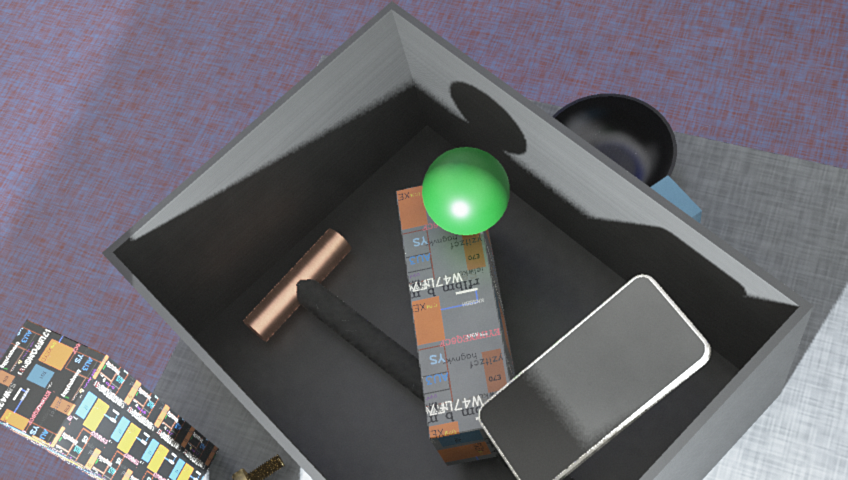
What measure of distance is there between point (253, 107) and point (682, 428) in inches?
50.06

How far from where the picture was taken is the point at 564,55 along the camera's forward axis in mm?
1846

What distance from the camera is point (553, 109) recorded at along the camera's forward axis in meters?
0.972

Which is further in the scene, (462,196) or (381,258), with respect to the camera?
(381,258)

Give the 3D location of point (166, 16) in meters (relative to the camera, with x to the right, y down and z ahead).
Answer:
(-0.502, -0.436, 2.052)

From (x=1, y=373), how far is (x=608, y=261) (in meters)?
0.475

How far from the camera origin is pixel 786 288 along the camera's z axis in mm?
675

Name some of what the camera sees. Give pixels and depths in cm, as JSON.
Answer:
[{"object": "box", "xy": [454, 328], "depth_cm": 78.6}, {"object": "phone", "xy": [593, 382], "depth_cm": 71.0}]

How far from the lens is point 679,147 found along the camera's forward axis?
93.1 cm

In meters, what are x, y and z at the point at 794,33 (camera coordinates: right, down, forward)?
(0.629, -0.350, 1.785)

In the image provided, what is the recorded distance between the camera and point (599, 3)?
188.5cm

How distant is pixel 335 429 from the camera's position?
0.862 m

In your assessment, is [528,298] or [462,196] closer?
[462,196]

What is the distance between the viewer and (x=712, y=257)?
2.347ft

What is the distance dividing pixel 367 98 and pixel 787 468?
0.445 metres

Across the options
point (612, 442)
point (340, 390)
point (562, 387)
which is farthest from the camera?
point (340, 390)

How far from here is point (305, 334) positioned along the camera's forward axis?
90.6 centimetres

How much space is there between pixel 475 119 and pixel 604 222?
0.141 meters
